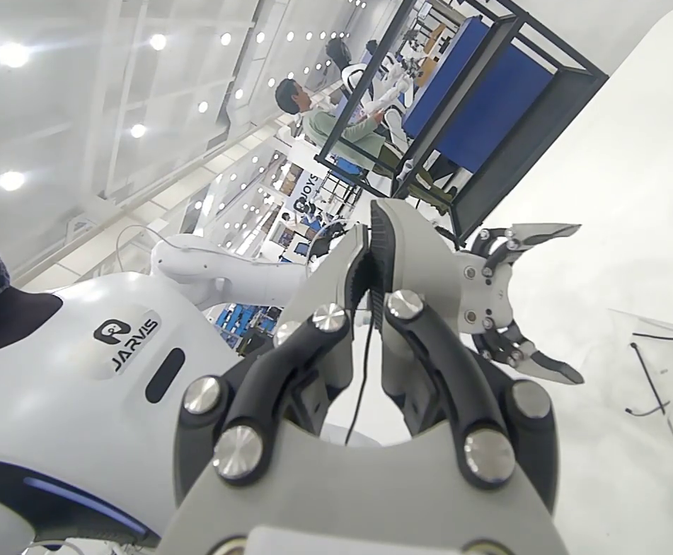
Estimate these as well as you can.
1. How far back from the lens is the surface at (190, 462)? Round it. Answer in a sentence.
The estimated depth of the surface at (190, 462) from the camera is 7 centimetres.
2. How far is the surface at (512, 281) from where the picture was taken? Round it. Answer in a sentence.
Along the camera's viewing axis, the surface at (512, 281) is 54 centimetres out.
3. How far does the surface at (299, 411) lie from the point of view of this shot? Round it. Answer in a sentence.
Along the camera's viewing axis, the surface at (299, 411) is 8 centimetres out.
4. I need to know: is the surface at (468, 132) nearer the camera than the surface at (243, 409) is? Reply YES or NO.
NO
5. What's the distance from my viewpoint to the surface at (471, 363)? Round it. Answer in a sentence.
The camera sees the surface at (471, 363) at a depth of 8 centimetres.
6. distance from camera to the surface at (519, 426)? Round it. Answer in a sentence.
Along the camera's viewing axis, the surface at (519, 426) is 7 centimetres out.
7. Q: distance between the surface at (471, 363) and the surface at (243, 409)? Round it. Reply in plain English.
Straight-line distance, the surface at (471, 363) to the surface at (243, 409): 5 centimetres.
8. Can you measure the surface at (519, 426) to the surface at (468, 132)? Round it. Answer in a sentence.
As the crow flies, the surface at (519, 426) to the surface at (468, 132) is 193 centimetres.
